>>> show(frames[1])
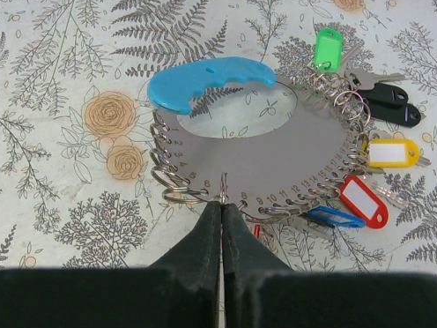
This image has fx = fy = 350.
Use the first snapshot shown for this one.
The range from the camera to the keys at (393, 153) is 26.4 centimeters.
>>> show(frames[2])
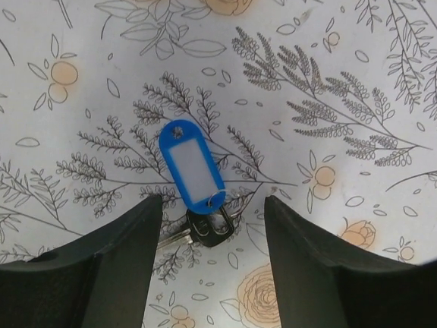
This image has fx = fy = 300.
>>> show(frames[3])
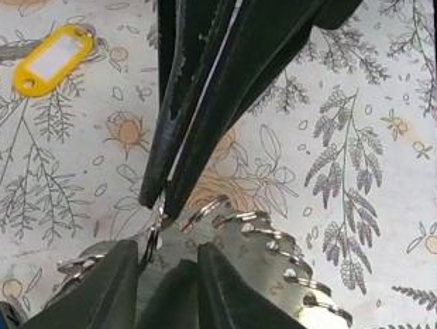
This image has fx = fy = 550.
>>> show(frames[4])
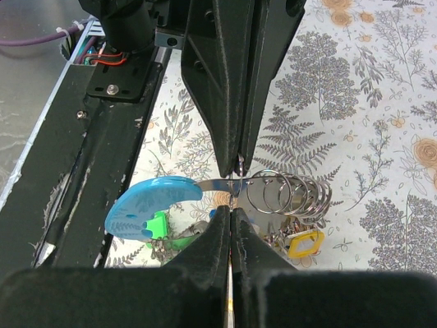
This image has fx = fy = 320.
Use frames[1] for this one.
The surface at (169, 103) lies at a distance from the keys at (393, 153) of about 17.9 centimeters.
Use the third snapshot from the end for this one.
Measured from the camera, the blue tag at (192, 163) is 14.6 centimeters away.
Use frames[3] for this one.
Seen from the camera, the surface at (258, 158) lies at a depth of 26.2 centimeters.
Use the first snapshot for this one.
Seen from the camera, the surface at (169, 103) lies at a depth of 19.1 centimeters.
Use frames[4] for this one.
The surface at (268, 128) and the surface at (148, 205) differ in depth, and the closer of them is the surface at (148, 205).
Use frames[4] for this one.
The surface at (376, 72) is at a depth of 41.7 centimeters.
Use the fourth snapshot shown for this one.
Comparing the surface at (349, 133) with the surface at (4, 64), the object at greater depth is the surface at (4, 64).
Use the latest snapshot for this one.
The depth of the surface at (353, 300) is 3.1 centimeters.
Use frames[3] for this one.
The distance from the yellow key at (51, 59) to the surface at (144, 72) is 4.7 centimeters.
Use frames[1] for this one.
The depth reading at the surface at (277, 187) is 17.5 centimeters.
